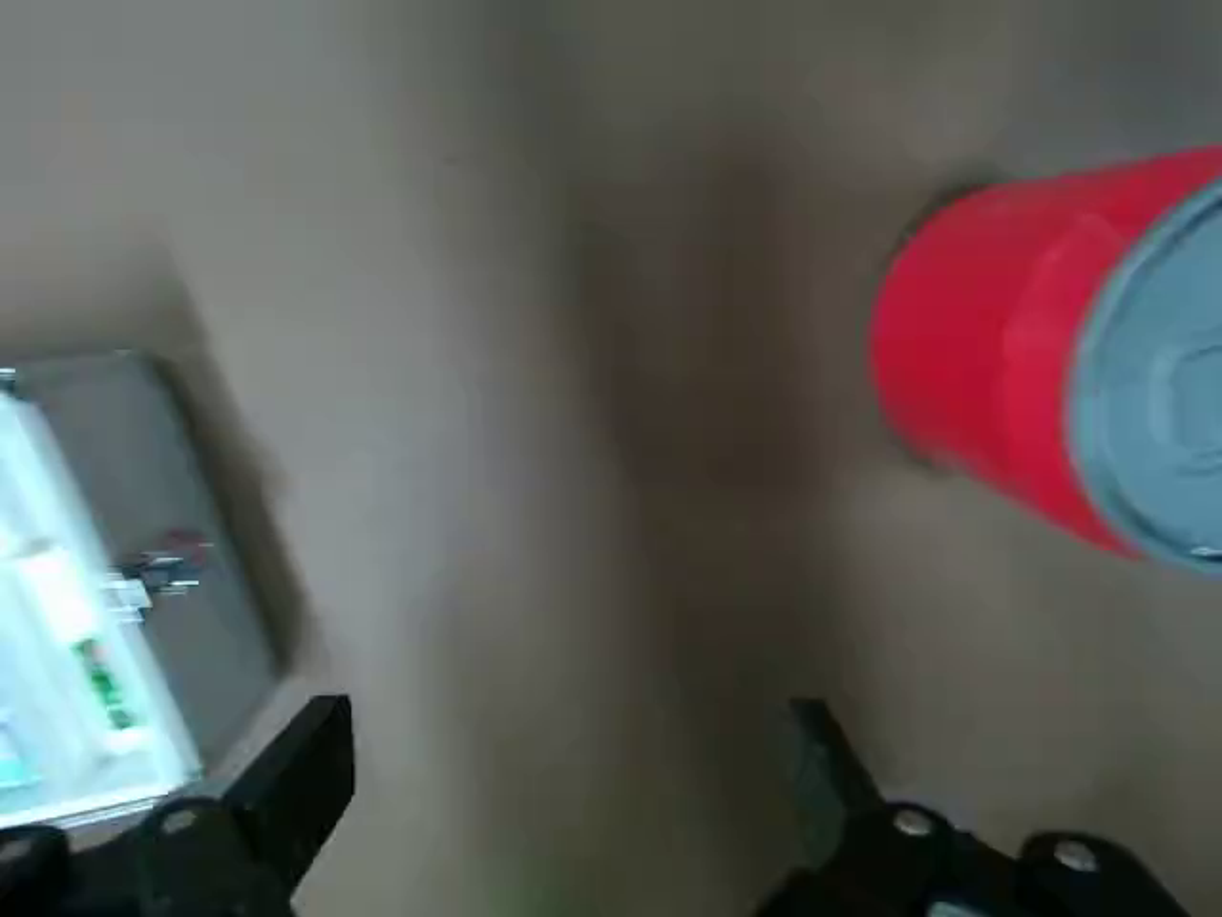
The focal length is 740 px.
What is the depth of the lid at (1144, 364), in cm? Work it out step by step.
Real size ≈ 12.5 cm
Edges: (1144, 235), (1144, 549)
Size in the image = 549 - 235 = 314 px
Distance from the camera = focal length × real size / size in the image = 740 × 12.5 / 314 = 29.5 cm
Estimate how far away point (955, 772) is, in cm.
55.7
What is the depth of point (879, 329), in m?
0.458
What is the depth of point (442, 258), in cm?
46.1
